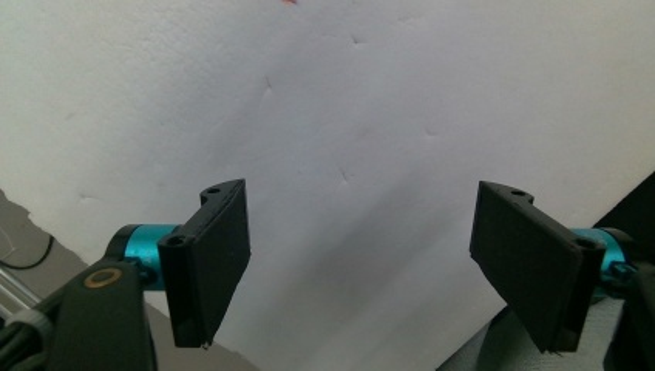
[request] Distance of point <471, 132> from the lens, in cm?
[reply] 12.3
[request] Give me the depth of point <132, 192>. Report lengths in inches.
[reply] 5.2
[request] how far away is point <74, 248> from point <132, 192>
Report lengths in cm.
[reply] 3.6
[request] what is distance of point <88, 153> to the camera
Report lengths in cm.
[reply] 13.1
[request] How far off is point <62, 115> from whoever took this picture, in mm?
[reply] 130
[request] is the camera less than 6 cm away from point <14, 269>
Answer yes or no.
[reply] No
